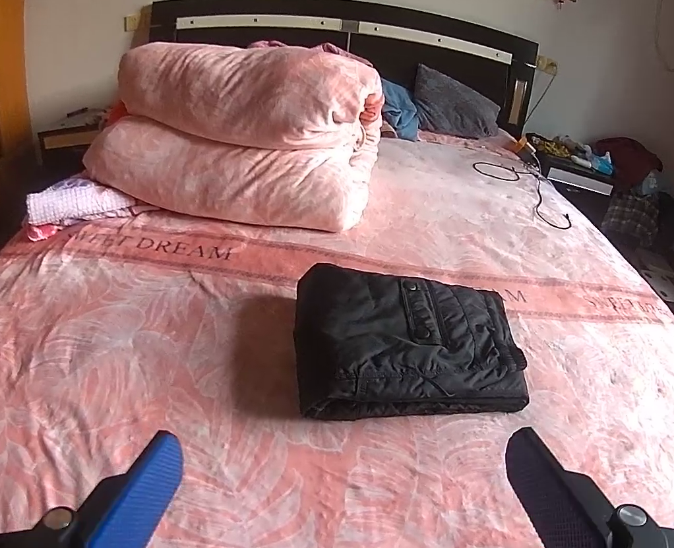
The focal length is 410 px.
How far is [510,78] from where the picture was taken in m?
1.818

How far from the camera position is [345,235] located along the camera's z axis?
896 millimetres

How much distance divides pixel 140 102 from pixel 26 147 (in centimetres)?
166.5

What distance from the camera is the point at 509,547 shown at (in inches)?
14.14

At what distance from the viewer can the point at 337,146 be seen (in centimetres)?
89.2

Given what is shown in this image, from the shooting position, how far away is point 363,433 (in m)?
0.489

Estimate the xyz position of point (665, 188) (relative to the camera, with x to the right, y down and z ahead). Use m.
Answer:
(2.330, -0.686, 2.143)

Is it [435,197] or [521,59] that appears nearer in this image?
[435,197]

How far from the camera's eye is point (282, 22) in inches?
65.70

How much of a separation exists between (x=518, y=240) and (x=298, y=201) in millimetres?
577

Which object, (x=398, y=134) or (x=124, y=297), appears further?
(x=398, y=134)

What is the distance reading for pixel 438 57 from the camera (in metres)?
1.770

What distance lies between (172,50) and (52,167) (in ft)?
4.274

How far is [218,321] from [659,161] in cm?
262.6

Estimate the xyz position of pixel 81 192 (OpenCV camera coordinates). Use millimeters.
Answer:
(-602, -207, 808)

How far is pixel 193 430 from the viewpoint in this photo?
18.20 inches

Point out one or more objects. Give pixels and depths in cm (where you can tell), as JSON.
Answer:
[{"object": "folded pink duvet", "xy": [246, 143], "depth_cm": 82.8}, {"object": "nightstand", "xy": [589, 173], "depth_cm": 180.6}, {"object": "pink bed", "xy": [81, 382], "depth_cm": 48.7}, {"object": "black cable", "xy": [536, 189]}]

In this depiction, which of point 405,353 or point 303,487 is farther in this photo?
point 405,353
